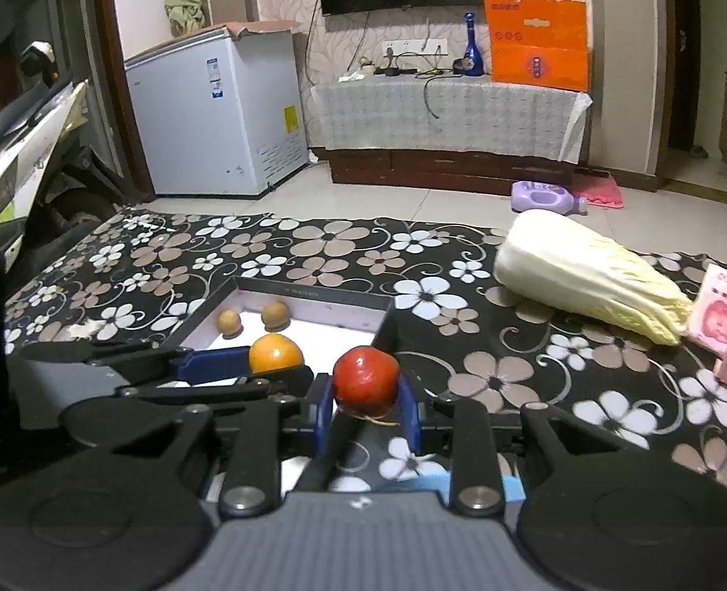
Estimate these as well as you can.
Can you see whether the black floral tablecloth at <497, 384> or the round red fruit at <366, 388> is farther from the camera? the black floral tablecloth
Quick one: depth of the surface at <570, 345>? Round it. 13 in
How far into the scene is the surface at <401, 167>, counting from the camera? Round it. 70 in
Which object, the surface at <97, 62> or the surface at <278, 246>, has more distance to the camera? the surface at <97, 62>
